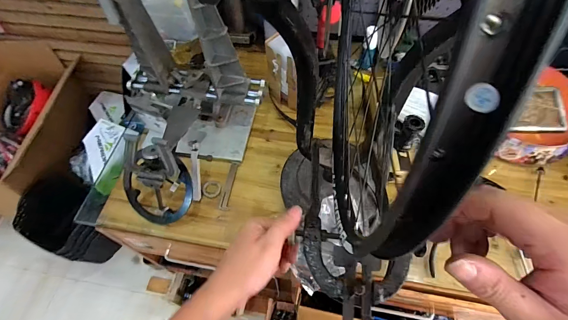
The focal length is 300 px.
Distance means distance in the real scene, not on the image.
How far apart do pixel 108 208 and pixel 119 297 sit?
99.6 centimetres

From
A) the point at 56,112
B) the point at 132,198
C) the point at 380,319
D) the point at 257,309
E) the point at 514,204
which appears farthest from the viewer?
the point at 56,112

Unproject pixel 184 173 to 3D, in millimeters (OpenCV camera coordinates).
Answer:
(-223, 30, 679)

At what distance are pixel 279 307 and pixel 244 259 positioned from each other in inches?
42.64

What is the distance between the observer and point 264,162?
83.1 cm

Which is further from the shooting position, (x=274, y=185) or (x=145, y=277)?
(x=145, y=277)

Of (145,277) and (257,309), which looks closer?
(257,309)

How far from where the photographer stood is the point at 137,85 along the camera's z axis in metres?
0.840

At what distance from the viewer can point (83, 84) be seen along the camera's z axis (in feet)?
5.236

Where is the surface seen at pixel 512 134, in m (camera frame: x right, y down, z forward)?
(0.581, -0.063, 0.769)

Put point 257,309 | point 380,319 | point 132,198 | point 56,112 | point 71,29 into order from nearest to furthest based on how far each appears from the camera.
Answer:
point 132,198 → point 380,319 → point 257,309 → point 56,112 → point 71,29

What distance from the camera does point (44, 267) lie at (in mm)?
1527

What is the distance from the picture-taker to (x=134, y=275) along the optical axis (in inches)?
58.10

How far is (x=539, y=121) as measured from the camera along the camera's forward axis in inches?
30.27

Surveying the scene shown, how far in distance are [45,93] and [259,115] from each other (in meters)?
1.314

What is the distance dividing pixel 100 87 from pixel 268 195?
1.447m

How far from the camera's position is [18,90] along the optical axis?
1453mm

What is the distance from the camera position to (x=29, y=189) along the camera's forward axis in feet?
4.266

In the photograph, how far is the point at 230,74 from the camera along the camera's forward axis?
743 mm

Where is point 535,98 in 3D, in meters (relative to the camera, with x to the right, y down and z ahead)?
(0.649, -0.158, 0.780)

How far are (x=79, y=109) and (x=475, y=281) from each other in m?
1.889

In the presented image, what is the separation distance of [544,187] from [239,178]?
2.460ft
